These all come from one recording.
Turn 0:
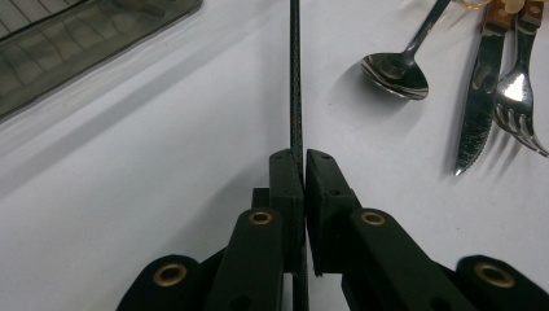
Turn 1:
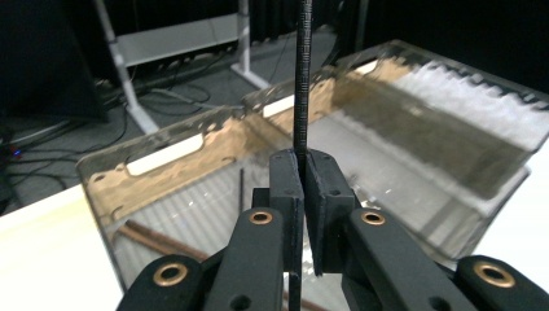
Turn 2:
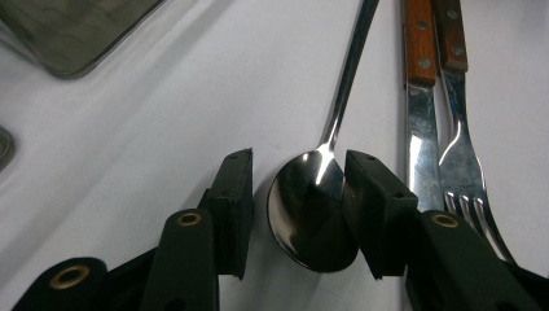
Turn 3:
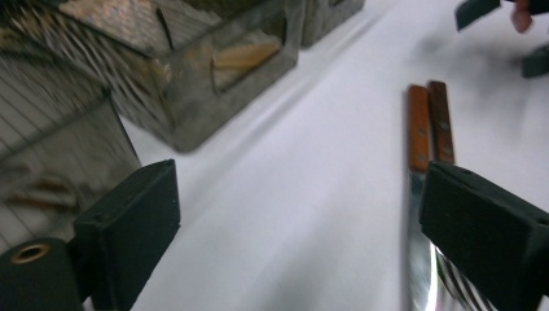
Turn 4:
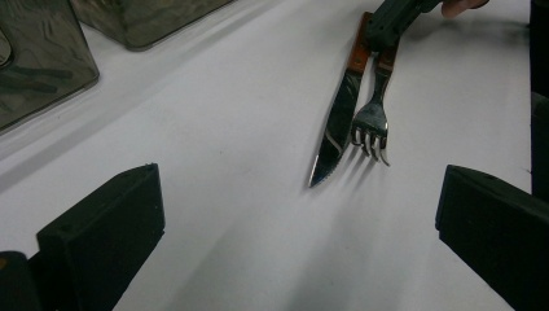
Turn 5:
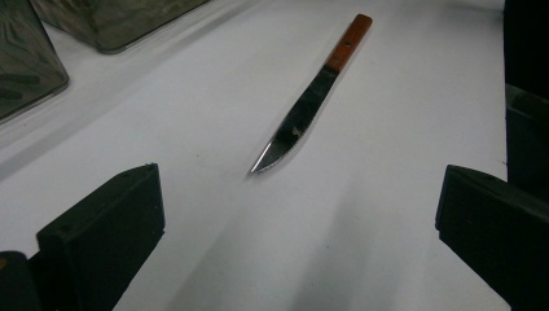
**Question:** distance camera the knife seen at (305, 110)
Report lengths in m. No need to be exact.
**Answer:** 0.18

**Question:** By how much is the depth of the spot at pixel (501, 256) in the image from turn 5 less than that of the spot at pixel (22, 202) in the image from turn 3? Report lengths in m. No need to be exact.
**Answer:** 0.04

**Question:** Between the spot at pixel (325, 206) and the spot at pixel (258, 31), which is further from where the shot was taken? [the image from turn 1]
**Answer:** spot at pixel (258, 31)

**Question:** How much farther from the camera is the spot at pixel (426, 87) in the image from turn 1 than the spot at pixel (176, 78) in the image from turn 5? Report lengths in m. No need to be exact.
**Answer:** 0.29

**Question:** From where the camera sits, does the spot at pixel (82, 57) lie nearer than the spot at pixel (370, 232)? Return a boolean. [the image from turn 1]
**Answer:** false

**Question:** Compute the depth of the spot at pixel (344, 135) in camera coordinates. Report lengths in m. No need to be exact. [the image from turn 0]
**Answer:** 0.14

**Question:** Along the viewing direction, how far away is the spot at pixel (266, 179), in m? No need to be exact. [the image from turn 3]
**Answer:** 0.19

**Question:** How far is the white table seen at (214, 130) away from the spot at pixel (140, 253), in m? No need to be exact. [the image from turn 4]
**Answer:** 0.10

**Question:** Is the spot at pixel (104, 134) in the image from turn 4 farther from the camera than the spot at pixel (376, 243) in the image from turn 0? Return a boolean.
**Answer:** true

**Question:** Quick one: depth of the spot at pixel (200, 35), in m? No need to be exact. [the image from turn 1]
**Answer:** 1.55

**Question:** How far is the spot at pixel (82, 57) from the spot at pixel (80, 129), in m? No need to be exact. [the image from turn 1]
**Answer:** 0.47

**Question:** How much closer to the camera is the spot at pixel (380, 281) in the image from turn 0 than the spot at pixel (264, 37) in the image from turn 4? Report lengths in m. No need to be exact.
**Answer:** 0.17

